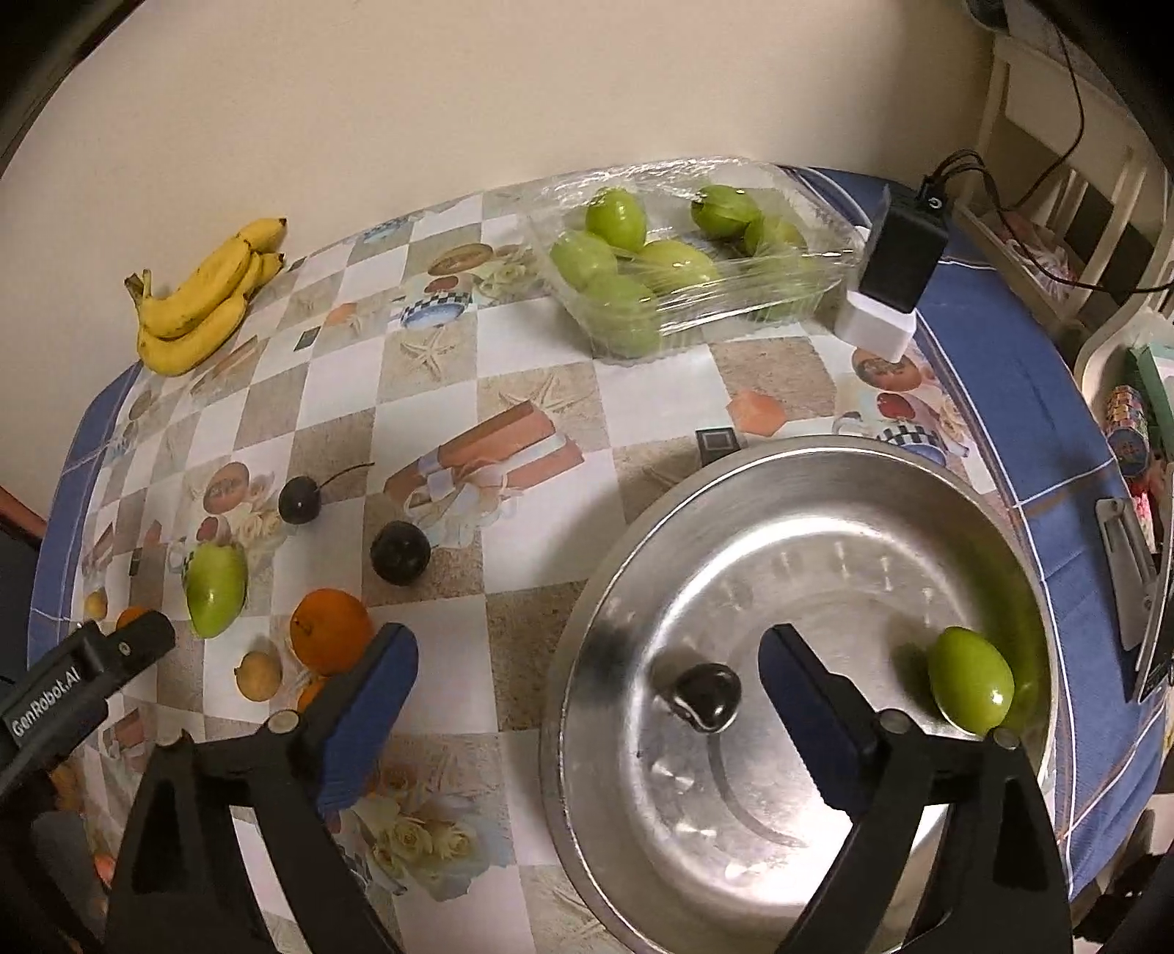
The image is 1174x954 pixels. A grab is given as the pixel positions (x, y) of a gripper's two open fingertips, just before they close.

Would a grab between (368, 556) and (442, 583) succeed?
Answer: Yes

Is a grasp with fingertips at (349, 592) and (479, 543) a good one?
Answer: No

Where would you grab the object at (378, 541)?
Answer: [[354, 550], [468, 563]]

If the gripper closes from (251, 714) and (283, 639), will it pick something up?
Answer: Yes

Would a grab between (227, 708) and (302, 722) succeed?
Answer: No

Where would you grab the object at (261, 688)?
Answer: [[265, 721], [269, 636]]

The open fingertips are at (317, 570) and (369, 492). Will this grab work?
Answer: No

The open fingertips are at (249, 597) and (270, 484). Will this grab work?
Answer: No

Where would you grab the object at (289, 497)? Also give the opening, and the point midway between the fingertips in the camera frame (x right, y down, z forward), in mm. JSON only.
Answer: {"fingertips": [[283, 542], [327, 469]], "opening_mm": 50, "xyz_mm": [-158, 1, 219]}

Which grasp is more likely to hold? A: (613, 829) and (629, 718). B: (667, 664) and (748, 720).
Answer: B

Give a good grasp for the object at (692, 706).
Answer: [[696, 757], [711, 640]]

